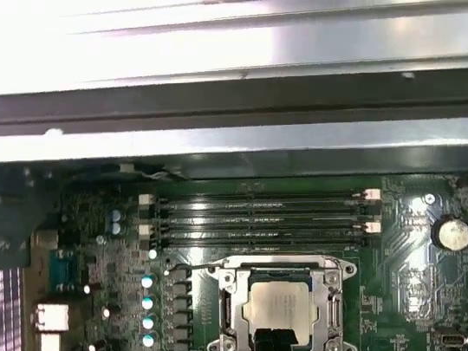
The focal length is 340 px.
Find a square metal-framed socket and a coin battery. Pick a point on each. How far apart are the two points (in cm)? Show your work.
Square metal-framed socket: at (223, 313), depth ≈ 23.7 cm
Coin battery: at (451, 232), depth ≈ 22.1 cm
Offset across the image ≈ 16.0 cm
Depth offset = 23.7 − 22.1 = 1.6 cm
Total distance = √(offset across the image² + depth offset²) = √(16.0² + 1.6²) = 16.1 cm
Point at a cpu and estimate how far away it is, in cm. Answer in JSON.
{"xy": [279, 307], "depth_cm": 23.0}
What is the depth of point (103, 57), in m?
0.273
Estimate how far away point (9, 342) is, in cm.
20.8
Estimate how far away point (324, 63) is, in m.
0.262
